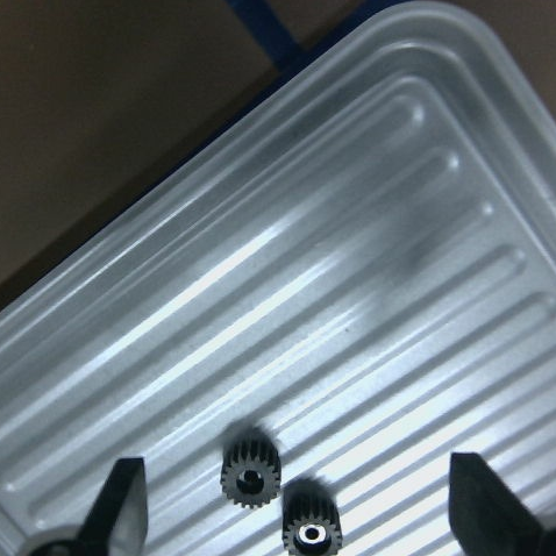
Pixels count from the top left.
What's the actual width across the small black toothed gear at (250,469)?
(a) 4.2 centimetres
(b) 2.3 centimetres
b
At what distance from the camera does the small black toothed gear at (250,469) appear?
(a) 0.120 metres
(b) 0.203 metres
b
